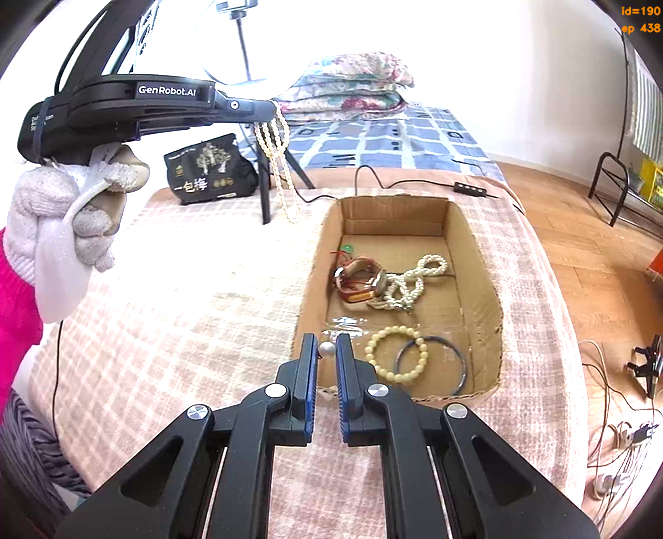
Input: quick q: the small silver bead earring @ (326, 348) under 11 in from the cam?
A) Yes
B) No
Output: A) Yes
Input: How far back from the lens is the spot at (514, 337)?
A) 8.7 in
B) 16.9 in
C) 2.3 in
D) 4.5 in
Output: A) 8.7 in
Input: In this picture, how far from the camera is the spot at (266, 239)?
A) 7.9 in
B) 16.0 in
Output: B) 16.0 in
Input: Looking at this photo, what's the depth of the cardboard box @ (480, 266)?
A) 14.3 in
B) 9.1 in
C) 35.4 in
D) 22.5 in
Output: B) 9.1 in
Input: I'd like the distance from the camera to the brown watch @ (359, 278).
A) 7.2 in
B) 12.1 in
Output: B) 12.1 in
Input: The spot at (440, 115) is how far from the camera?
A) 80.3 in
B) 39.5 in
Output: B) 39.5 in
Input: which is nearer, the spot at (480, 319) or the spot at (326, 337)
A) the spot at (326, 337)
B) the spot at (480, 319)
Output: B) the spot at (480, 319)
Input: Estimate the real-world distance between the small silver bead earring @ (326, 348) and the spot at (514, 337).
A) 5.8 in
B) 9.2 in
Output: B) 9.2 in
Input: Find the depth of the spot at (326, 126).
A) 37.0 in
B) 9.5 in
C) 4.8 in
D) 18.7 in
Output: A) 37.0 in
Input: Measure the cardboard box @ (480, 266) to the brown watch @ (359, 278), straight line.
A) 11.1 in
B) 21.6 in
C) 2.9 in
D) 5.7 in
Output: D) 5.7 in
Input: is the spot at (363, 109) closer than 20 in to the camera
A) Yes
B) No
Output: B) No
